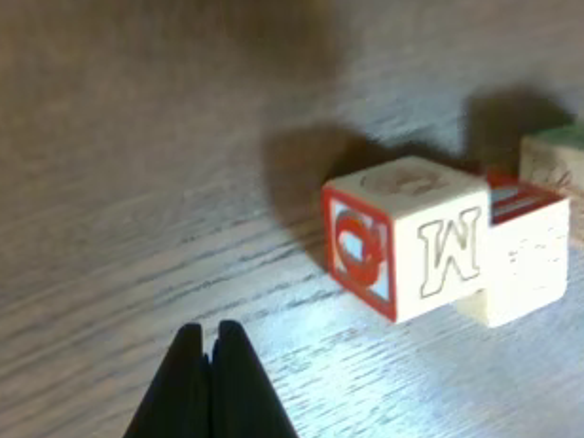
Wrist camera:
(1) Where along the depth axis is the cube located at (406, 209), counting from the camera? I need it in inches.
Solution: Somewhere near 5.7 in.
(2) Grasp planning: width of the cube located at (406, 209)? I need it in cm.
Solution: Looks like 4.0 cm.
